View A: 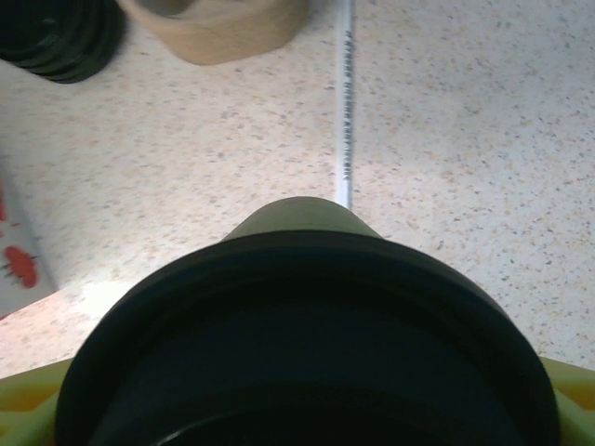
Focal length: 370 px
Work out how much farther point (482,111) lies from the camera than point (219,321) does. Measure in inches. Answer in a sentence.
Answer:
The depth of point (482,111) exceeds that of point (219,321) by 8.8 inches.
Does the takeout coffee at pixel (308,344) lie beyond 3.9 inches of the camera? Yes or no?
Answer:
No.
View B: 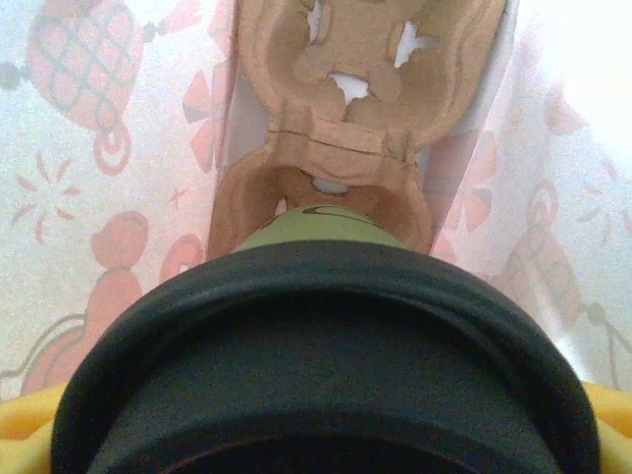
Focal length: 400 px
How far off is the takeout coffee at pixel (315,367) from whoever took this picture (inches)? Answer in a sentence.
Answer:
In camera coordinates, the takeout coffee at pixel (315,367) has a depth of 1.9 inches.
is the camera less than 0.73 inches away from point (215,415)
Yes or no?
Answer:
No.
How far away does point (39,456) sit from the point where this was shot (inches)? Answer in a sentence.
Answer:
In this image, the depth of point (39,456) is roughly 2.2 inches.
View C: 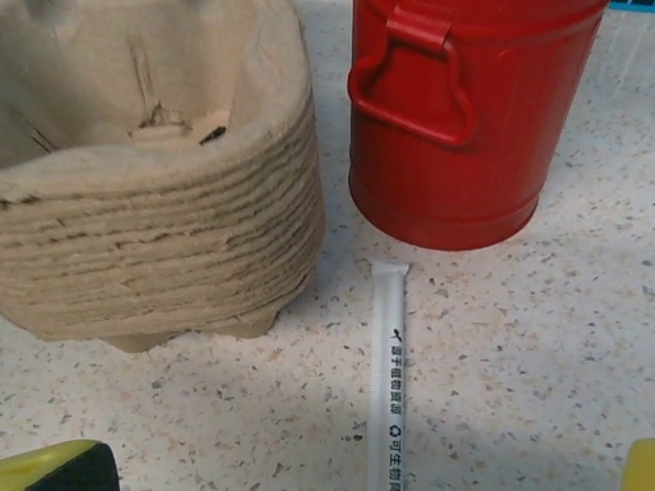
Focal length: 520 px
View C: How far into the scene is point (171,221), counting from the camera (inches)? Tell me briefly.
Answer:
Point (171,221) is at a depth of 4.7 inches.
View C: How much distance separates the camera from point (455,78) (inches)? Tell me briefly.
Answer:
The image puts point (455,78) at a depth of 6.1 inches.
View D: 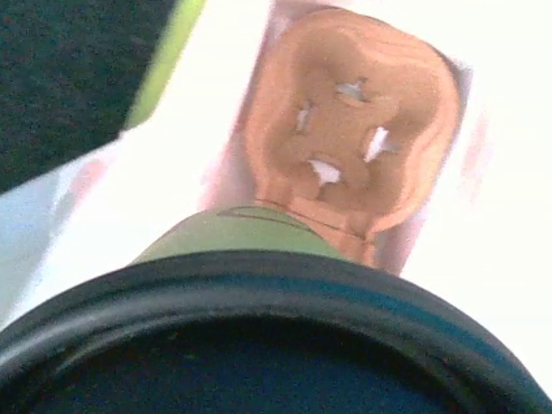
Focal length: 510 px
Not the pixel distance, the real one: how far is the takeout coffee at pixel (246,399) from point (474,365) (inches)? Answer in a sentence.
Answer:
The distance of the takeout coffee at pixel (246,399) from point (474,365) is about 1.1 inches.
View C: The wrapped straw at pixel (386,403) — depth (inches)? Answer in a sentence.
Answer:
From where the picture was taken, the wrapped straw at pixel (386,403) is about 6.9 inches away.
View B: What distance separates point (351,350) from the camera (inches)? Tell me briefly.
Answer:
The range from the camera to point (351,350) is 2.0 inches.
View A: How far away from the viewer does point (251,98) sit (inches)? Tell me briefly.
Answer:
Looking through the camera, point (251,98) is about 11.4 inches away.
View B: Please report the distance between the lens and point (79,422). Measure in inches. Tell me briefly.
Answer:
Point (79,422) is at a depth of 2.5 inches.
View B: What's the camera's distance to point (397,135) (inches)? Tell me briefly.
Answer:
Point (397,135) is at a depth of 6.1 inches.
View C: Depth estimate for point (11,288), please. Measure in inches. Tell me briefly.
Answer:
The distance from the camera to point (11,288) is 5.2 inches.
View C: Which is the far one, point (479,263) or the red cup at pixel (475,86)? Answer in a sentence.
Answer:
Comparing how far point (479,263) and the red cup at pixel (475,86) are from the camera, the farther is point (479,263).
